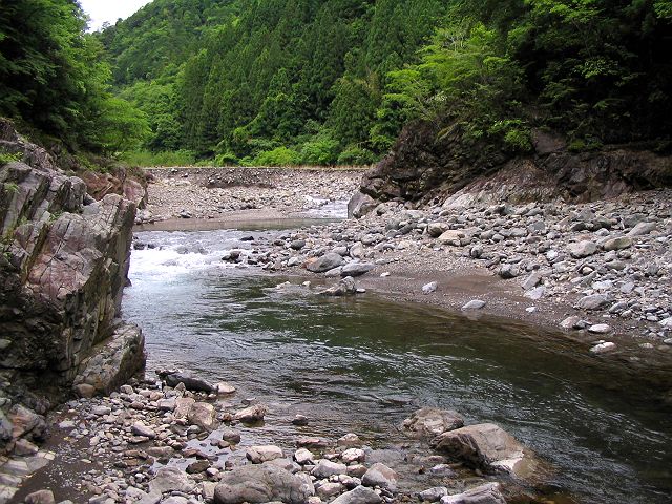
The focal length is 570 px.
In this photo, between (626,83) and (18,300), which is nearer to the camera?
(18,300)

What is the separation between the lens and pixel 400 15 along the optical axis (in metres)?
67.8

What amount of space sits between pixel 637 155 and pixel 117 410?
59.5ft

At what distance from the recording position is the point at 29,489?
17.3ft

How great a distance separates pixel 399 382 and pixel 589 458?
3.02m

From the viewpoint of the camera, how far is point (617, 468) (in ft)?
19.7

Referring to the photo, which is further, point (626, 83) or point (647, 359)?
point (626, 83)

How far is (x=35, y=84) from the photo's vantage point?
23.6 metres

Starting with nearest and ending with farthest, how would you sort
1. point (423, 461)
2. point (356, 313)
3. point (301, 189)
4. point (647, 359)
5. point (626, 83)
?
point (423, 461) < point (647, 359) < point (356, 313) < point (626, 83) < point (301, 189)

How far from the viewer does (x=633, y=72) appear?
1941 centimetres

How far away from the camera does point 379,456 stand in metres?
6.27

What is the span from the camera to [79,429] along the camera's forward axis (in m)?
6.47

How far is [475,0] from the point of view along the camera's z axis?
23328 millimetres

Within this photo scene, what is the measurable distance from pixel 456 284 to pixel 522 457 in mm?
8427

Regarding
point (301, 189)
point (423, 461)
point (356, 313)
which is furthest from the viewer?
point (301, 189)

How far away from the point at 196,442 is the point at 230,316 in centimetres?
621

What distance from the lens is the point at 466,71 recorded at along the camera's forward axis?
82.0ft

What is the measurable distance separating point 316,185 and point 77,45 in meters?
25.2

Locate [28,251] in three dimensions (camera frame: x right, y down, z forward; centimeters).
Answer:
(-388, -1, 714)

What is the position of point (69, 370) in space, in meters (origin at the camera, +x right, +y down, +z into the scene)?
(-3.36, 1.49, 7.14)

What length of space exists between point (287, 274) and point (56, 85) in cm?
1569

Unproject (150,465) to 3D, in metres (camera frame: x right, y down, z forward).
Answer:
(-1.91, 2.21, 5.84)

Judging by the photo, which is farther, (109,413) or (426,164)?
(426,164)
